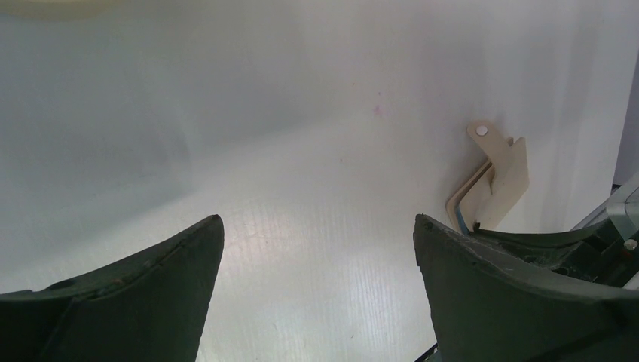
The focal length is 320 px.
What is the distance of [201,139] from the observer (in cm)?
16.3

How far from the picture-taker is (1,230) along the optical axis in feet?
0.417

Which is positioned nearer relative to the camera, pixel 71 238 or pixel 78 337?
pixel 78 337

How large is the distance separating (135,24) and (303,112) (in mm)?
93

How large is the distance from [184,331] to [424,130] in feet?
0.720

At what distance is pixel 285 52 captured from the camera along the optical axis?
0.179 metres

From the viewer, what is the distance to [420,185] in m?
0.273

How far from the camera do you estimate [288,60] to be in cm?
18.1

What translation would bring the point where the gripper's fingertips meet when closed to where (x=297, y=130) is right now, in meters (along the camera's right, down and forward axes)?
(-0.013, -0.048, 0.044)

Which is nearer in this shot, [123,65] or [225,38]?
[123,65]

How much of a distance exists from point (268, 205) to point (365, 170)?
0.077 m

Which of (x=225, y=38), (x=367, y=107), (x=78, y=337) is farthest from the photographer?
(x=367, y=107)

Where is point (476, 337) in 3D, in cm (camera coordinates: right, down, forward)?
(4.4, 4.4, 9.0)

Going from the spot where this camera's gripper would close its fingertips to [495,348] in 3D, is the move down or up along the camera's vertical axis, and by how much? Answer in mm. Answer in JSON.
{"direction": "down", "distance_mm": 24}

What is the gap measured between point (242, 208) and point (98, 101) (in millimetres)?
85

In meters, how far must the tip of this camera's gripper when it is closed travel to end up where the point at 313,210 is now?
0.064

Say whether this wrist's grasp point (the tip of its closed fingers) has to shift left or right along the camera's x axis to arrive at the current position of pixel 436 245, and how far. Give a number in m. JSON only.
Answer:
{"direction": "right", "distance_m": 0.045}

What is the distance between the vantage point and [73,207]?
0.455ft

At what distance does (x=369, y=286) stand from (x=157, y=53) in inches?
8.57

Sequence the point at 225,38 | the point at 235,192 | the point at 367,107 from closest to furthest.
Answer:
the point at 225,38, the point at 235,192, the point at 367,107

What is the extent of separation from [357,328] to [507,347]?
20.8 centimetres

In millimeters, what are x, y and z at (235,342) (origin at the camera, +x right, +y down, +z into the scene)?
(-53, 100, 201)

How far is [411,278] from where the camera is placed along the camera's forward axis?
294 mm

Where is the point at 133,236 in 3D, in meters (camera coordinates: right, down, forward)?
(-0.090, 0.026, 0.155)

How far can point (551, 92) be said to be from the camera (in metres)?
0.376

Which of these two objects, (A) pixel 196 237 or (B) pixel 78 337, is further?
(A) pixel 196 237

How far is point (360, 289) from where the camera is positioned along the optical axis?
25.8cm
